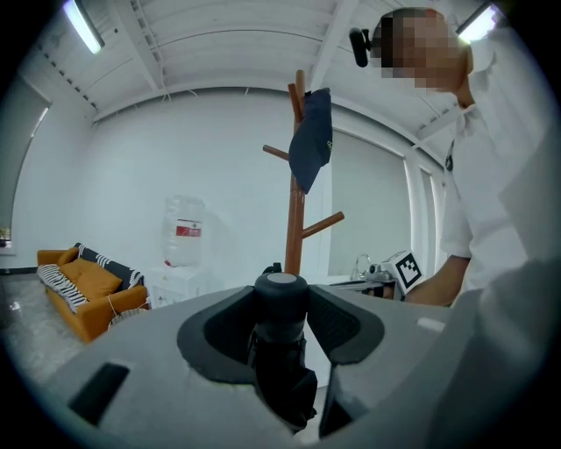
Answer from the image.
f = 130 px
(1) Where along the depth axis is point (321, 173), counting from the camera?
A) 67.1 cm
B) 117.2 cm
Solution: B) 117.2 cm
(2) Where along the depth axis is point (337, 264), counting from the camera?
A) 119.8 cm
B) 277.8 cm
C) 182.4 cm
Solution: A) 119.8 cm
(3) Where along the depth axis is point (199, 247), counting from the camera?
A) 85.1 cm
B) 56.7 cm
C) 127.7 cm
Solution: A) 85.1 cm
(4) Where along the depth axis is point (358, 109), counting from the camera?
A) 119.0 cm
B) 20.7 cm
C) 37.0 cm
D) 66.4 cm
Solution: A) 119.0 cm
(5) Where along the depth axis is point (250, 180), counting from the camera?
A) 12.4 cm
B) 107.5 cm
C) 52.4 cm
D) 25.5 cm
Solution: B) 107.5 cm
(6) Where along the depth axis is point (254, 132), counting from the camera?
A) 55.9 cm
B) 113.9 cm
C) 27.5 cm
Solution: B) 113.9 cm
